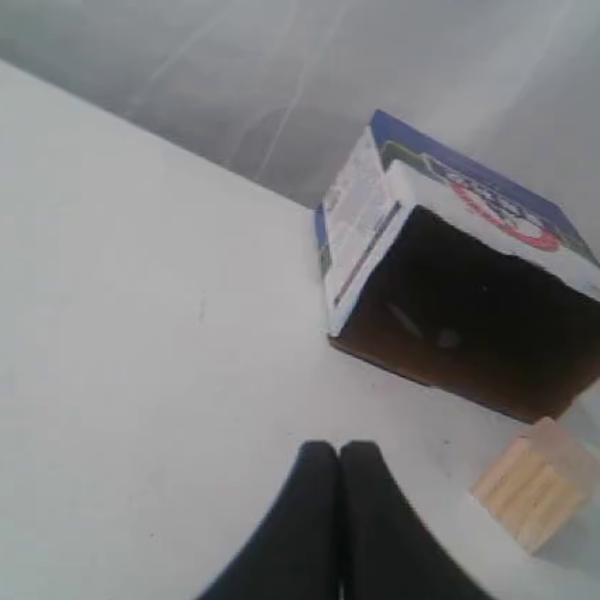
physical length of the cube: 0.083 m.
